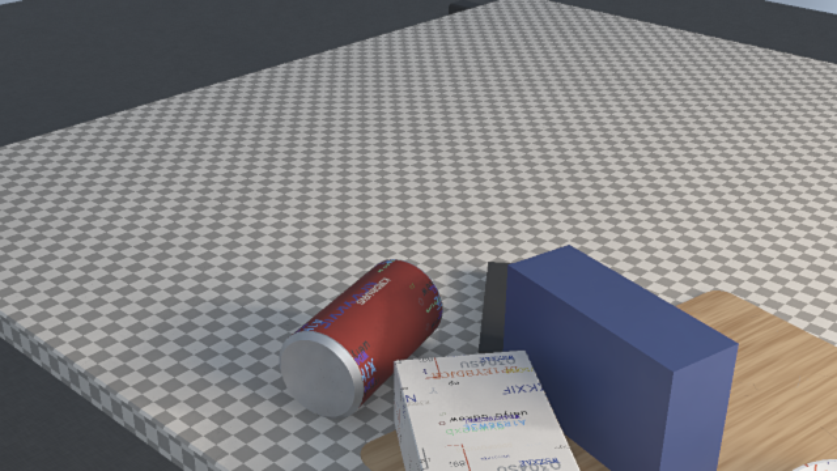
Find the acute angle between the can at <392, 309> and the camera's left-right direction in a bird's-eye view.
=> 62°.
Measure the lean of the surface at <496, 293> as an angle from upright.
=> 90°.
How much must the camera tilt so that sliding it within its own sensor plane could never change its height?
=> 63°.
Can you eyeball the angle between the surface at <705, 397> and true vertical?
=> 0°.
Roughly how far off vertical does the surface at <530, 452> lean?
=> 90°.
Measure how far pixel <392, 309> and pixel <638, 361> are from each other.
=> 185 mm.
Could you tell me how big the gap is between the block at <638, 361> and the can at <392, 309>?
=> 59 mm.
